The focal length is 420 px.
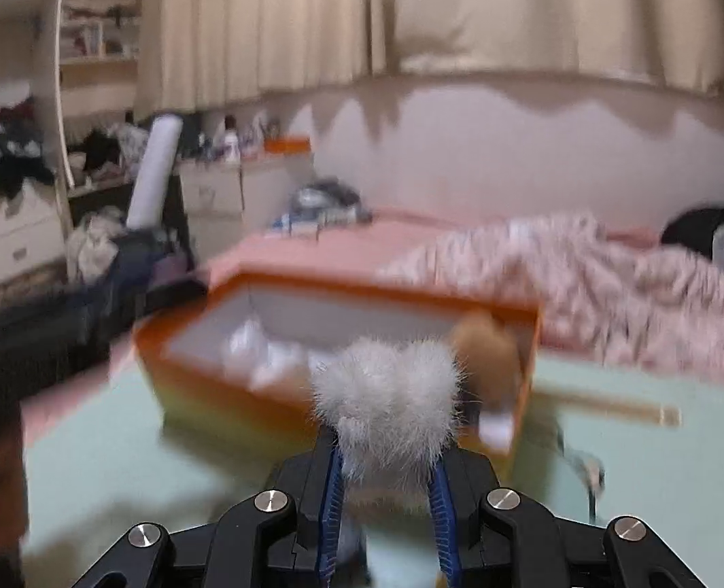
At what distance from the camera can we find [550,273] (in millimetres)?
586

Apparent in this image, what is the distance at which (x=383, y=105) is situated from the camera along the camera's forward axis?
1.483m

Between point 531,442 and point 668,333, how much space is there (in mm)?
427

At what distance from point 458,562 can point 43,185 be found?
2127 millimetres

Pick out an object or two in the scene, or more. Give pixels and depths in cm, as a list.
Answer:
- wooden stick (618,406): 24.1 cm
- white fluffy pompom (388,404): 9.7 cm

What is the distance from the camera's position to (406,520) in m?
0.185

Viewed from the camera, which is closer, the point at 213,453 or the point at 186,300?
the point at 186,300

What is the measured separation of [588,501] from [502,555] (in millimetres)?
164

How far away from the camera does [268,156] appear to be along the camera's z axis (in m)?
1.534

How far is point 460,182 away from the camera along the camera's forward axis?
1.445 m

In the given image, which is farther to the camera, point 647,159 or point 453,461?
point 647,159

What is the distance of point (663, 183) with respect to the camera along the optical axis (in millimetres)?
1049

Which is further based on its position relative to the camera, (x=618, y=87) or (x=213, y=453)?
(x=618, y=87)

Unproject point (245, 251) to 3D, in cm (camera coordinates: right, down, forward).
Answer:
(-39.1, -14.3, 136.6)

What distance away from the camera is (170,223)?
1714 millimetres

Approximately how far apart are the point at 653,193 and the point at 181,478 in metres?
1.419

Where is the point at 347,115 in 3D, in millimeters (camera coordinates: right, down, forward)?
(-65, -719, 1576)

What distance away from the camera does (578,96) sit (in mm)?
1104
